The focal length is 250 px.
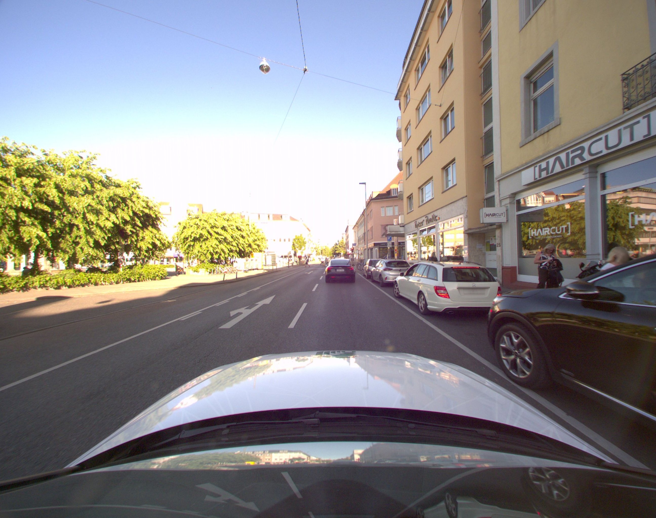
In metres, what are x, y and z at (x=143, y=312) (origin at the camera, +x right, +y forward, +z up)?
(-6.07, 7.88, -1.75)

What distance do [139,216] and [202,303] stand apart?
506 inches

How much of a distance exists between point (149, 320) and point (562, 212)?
1495cm

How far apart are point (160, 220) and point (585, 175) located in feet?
77.5

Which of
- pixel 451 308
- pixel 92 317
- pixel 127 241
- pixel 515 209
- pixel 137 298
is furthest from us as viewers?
pixel 127 241

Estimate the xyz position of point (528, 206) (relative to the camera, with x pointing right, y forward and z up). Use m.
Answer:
(7.72, 9.67, 2.00)

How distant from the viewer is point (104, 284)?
52.1 ft

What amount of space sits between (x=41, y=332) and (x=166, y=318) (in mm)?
2580

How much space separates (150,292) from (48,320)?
626cm

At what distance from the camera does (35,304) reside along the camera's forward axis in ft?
31.9

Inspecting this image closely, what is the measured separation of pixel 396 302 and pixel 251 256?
29552 mm

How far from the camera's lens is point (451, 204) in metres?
14.2

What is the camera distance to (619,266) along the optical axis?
2099 millimetres

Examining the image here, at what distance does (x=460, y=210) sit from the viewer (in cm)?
1316

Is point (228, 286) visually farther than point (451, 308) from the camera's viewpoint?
Yes

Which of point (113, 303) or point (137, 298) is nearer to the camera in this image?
point (113, 303)

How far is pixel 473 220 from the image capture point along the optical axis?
12.4 metres

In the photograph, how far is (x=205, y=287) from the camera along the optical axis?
15.3 metres

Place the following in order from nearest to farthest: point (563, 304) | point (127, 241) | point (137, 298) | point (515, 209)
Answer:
point (563, 304)
point (515, 209)
point (137, 298)
point (127, 241)

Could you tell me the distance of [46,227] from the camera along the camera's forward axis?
13.0 meters

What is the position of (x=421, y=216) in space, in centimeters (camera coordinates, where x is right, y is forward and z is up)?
(688, 1910, 315)

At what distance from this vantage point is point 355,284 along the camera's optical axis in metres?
13.9

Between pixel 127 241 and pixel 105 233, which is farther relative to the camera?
pixel 127 241
